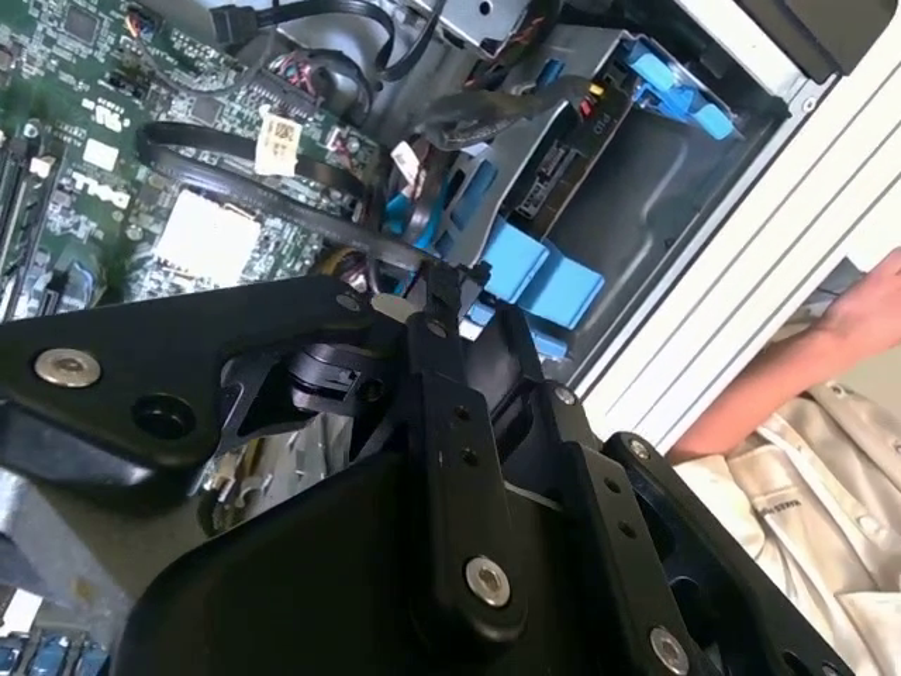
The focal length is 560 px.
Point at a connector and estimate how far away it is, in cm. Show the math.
Position in the image: (235, 24)
Edges: (214, 27), (257, 21)
Size in pixels = sqrt((257 - 214)^2 + (27 - 21)^2) = 43 px
Real size: about 1.9 cm
Depth = focal length * real size / size in pixels = 560 * 1.9 / 43 = 24.7 cm
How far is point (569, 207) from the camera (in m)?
0.290
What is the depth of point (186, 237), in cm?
30.1
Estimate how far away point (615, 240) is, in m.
0.253
